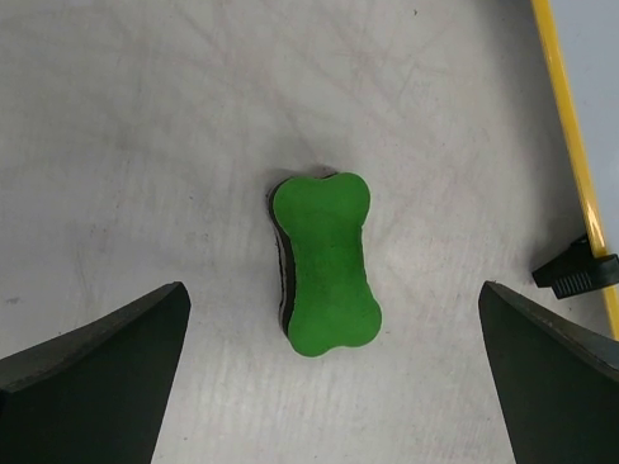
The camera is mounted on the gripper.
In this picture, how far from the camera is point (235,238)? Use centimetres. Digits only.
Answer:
20.6
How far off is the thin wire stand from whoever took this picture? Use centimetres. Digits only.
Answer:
not in view
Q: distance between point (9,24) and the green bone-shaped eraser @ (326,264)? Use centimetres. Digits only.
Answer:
14.0
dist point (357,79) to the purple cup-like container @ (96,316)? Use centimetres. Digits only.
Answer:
not in frame
